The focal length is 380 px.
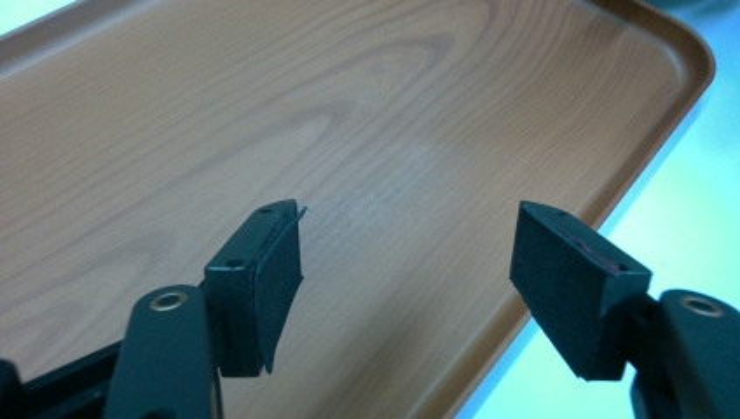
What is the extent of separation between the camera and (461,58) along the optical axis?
0.20 meters

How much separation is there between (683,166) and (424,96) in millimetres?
129

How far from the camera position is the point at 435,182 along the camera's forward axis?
171 millimetres

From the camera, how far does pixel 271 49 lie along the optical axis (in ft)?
0.67

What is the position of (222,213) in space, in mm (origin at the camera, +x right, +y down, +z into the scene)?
(-63, 2, 162)

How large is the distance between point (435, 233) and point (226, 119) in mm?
114

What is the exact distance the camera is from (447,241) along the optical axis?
159 millimetres

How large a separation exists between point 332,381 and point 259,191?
84 millimetres

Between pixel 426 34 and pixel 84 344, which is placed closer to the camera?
pixel 84 344

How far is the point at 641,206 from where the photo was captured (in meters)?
0.17

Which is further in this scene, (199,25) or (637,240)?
(199,25)

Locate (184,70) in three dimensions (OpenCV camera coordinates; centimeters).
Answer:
(-9.7, -7.3, 19.6)

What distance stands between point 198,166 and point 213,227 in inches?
1.27

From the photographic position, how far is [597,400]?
0.444 feet

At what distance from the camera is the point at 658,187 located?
0.576 feet

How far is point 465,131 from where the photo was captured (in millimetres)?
184

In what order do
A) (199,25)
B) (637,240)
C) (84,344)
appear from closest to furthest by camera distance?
1. (84,344)
2. (637,240)
3. (199,25)

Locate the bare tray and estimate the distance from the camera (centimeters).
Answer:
(262, 105), 18.7 centimeters
